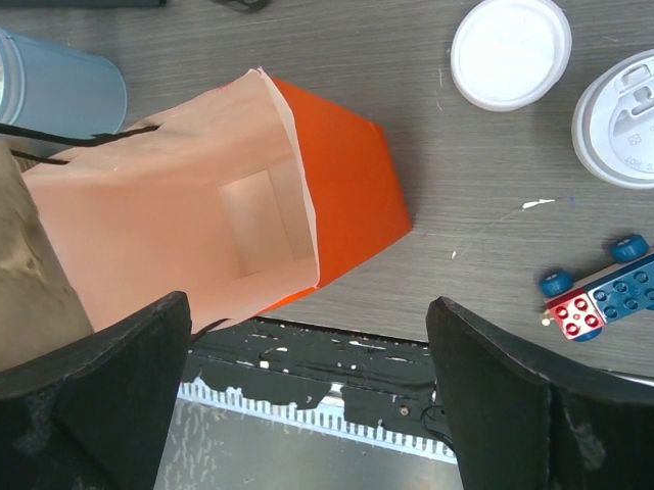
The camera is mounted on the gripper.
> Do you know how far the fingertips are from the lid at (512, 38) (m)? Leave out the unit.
0.339
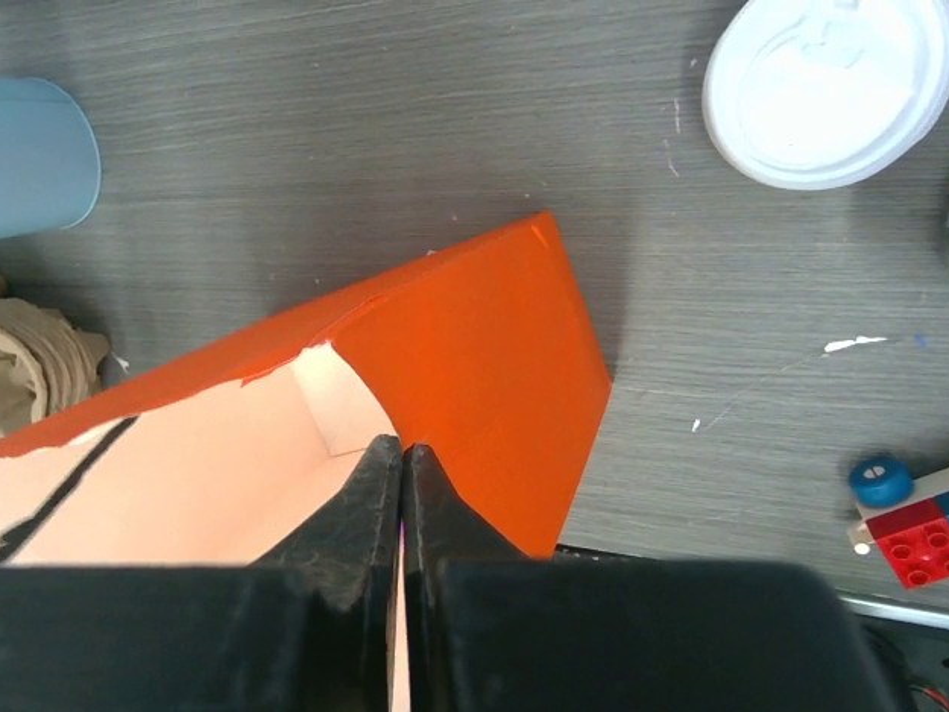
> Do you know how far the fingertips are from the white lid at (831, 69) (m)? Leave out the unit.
0.263
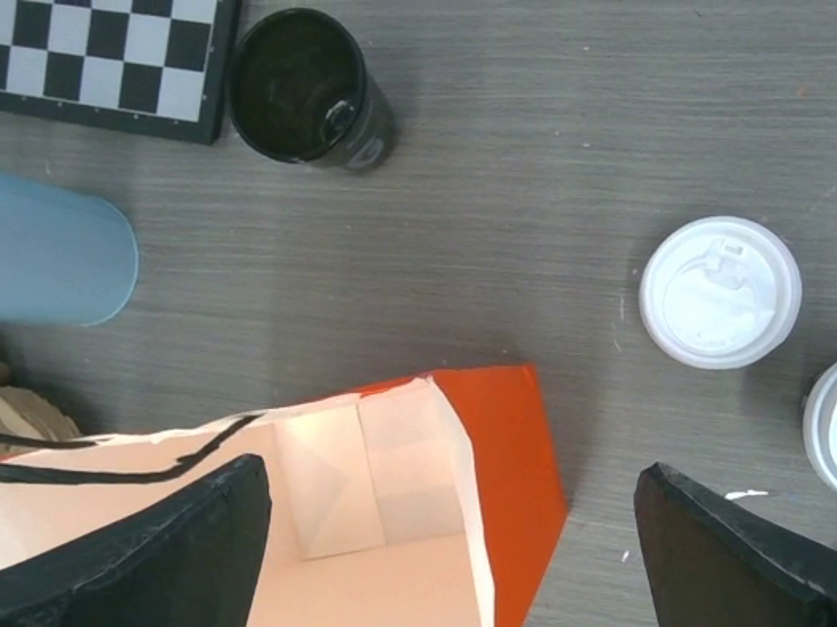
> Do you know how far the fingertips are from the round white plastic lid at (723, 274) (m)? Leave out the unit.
0.327
